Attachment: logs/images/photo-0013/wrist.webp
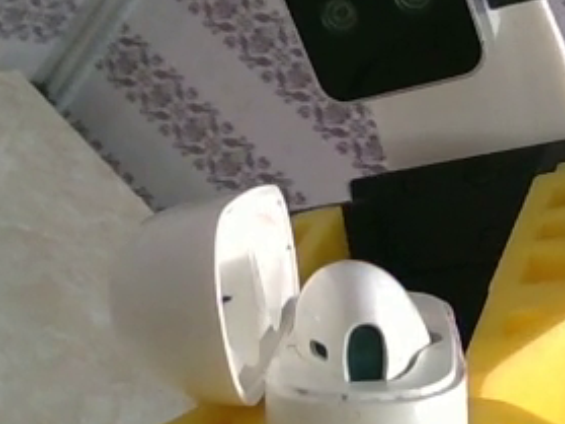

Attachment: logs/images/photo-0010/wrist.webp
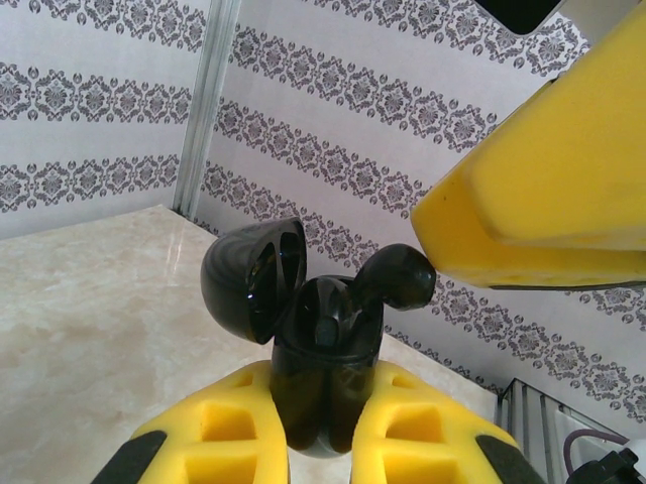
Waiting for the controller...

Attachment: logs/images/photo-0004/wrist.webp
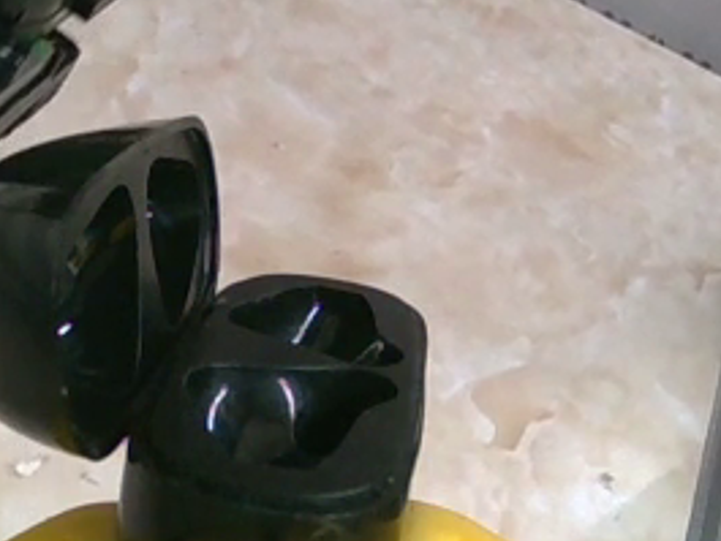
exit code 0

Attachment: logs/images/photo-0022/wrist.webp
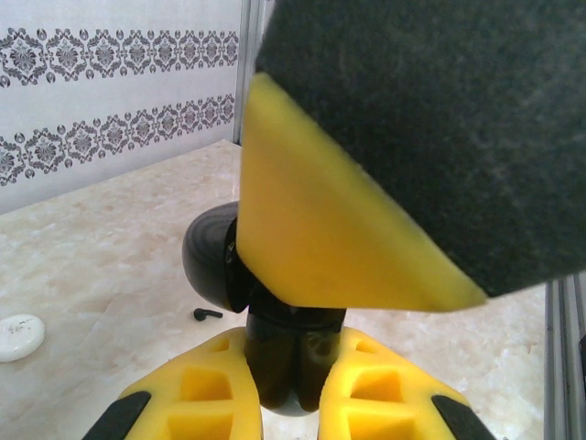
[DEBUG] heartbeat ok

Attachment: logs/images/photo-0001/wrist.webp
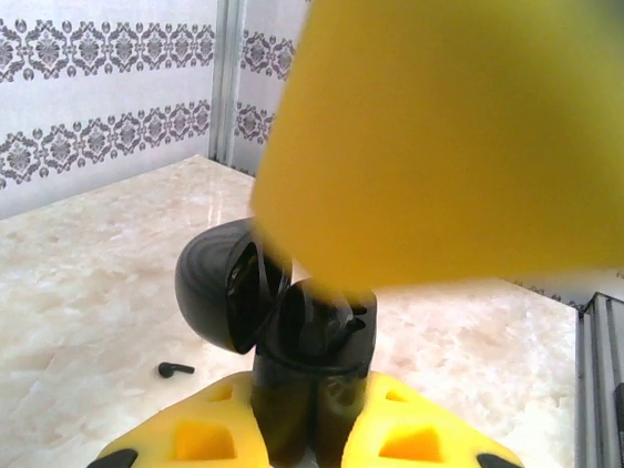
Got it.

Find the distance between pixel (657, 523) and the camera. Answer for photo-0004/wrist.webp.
Approximately 39.8cm.
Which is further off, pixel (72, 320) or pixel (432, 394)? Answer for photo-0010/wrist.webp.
Looks like pixel (72, 320).
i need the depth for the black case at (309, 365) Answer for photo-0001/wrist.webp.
Around 6.8cm.
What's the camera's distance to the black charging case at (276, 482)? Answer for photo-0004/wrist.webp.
Somewhere near 7.1cm.
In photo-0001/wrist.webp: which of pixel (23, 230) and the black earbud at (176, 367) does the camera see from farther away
Pixel (23, 230), it's more distant.
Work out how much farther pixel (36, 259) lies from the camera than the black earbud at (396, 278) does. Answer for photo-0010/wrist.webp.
Just about 45.9cm.
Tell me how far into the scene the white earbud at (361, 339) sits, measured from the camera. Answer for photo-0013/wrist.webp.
About 7.8cm.
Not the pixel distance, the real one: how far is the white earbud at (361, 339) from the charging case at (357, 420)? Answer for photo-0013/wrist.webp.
Roughly 0.8cm in a straight line.
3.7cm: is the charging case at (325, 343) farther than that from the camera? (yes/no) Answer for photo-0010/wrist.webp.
yes
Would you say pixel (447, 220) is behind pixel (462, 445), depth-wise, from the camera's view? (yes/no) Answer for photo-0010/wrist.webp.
yes
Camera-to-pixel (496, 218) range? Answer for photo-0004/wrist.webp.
Looks like 49.1cm.
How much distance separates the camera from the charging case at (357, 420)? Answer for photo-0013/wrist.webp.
Estimated at 7.3cm.
